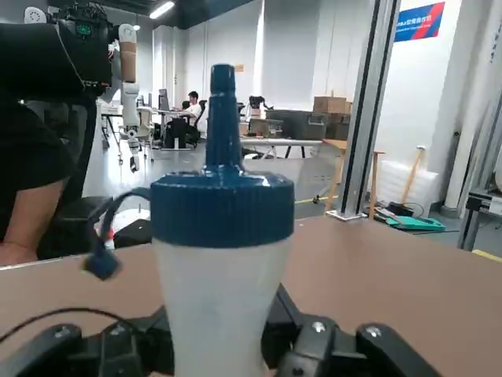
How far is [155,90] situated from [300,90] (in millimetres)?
2960

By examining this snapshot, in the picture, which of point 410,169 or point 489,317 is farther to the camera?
point 410,169

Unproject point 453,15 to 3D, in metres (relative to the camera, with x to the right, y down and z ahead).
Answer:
(1.861, -1.645, 2.809)

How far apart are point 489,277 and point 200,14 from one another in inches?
261.63

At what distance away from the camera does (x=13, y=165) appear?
0.69m

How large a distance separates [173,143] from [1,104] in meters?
5.36

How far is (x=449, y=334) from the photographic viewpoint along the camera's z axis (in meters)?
0.28

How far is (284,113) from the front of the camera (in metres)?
2.48

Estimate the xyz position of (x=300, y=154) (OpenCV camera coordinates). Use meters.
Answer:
(0.490, -0.379, 3.146)

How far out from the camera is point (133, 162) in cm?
181.9

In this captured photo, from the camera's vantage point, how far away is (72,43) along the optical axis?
4.842 ft

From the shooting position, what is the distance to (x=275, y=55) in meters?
5.31

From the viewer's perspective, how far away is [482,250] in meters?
2.37

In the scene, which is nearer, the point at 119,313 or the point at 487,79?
the point at 119,313

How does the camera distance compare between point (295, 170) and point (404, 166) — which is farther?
point (404, 166)

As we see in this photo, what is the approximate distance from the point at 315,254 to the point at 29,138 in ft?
2.33

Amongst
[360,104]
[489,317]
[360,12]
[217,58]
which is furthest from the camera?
[217,58]

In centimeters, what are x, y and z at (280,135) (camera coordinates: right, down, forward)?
(22.2, -46.3, 250.2)

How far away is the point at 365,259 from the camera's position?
42.2cm

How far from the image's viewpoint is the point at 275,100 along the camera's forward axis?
17.719ft

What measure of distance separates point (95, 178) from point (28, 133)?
10.358 ft

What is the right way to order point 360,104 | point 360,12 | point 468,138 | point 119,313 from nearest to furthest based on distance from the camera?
point 119,313, point 360,104, point 468,138, point 360,12

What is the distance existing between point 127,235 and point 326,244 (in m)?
1.41
